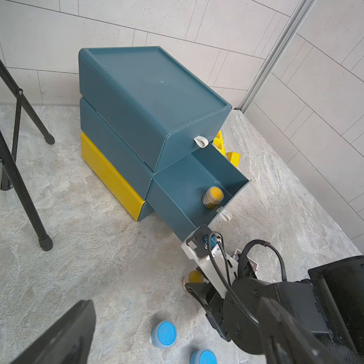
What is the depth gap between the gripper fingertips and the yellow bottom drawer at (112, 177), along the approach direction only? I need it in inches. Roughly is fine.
Around 12 inches forward.
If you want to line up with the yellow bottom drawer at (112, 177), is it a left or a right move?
My answer: left.
